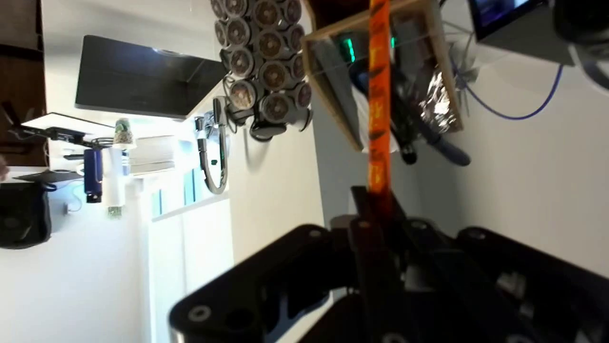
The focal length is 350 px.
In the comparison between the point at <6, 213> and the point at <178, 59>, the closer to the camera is the point at <178, 59>.
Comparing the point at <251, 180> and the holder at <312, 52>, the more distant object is the point at <251, 180>.
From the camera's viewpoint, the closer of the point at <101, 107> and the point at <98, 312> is the point at <101, 107>.
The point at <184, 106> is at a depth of 148 centimetres.
